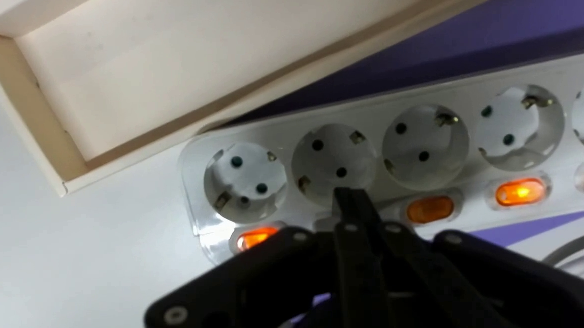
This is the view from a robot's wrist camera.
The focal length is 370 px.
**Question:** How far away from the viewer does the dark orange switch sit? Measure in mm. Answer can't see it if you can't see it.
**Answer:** About 176 millimeters.

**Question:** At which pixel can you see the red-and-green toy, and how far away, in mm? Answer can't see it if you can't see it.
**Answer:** can't see it

